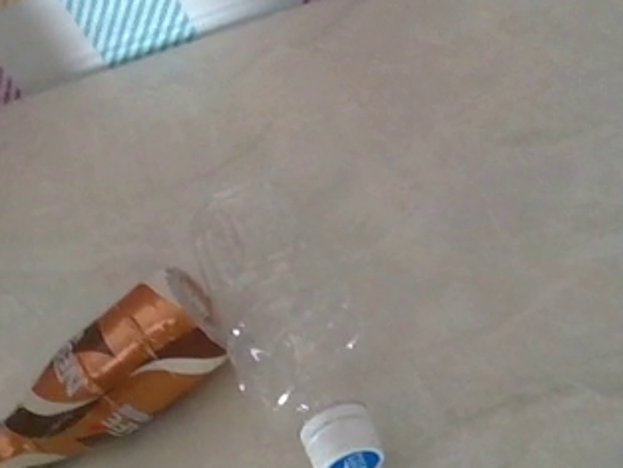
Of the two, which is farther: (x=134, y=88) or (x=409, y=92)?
(x=134, y=88)

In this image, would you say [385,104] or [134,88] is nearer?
[385,104]

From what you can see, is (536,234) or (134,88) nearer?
(536,234)

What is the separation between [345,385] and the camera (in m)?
0.383

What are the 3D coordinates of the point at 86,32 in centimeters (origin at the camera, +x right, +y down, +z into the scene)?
(-18.2, -16.2, 62.6)

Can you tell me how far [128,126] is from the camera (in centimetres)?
58.5

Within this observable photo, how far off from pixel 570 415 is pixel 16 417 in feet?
0.886

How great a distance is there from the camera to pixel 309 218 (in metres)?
0.460

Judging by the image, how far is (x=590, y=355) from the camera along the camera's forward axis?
35.0 centimetres

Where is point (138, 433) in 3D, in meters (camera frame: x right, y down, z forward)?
(-0.093, 0.107, 0.411)

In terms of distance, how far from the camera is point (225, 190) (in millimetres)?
502

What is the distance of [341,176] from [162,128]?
16.3 centimetres

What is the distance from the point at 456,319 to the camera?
1.261ft

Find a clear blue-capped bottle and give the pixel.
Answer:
[285,345]

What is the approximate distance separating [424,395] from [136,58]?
15.92 inches

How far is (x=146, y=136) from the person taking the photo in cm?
56.9

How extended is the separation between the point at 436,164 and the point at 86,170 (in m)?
0.267

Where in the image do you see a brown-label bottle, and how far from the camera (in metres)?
[96,385], 0.373 metres

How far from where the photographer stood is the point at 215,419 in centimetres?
39.9
